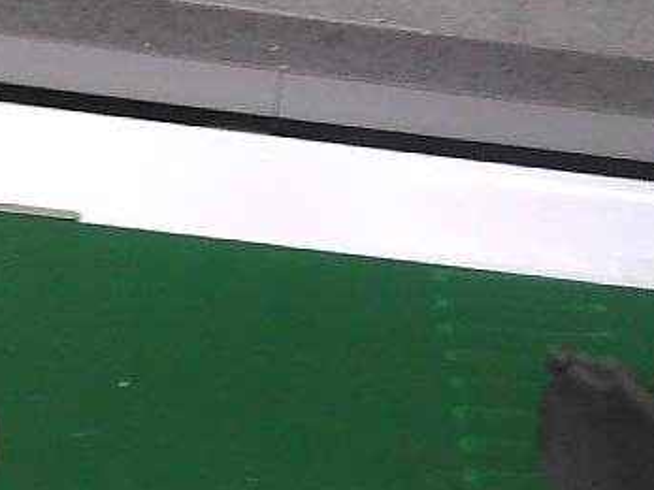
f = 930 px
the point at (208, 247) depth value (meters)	0.440
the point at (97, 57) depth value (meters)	0.573
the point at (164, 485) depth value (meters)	0.350
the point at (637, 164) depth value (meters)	0.637
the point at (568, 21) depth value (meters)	0.584
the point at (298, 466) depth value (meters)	0.366
